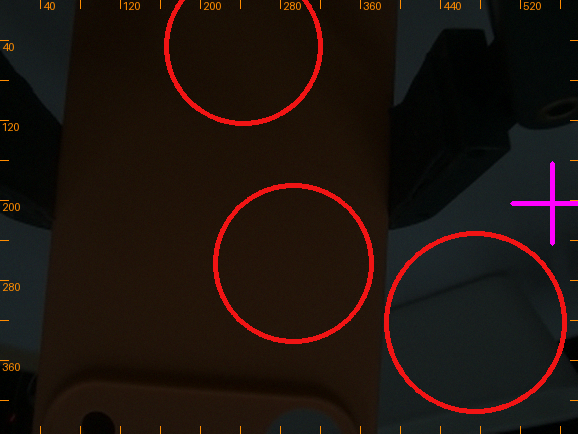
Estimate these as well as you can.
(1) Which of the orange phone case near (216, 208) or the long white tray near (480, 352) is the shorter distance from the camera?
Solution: The orange phone case.
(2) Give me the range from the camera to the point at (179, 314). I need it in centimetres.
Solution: 7.4 cm.
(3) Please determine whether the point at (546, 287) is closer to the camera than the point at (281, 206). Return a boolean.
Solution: False
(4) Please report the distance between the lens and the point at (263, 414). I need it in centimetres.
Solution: 7.4 cm.
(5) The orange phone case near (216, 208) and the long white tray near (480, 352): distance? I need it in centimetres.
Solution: 28.6 cm.
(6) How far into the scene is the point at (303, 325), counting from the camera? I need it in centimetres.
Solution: 7.7 cm.
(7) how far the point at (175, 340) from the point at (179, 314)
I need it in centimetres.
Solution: 0.5 cm.
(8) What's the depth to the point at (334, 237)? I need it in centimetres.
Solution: 7.9 cm.
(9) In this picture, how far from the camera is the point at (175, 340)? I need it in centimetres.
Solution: 7.4 cm.
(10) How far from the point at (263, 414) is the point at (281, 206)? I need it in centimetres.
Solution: 3.9 cm.
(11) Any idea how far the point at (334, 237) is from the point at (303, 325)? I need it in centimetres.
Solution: 1.8 cm.
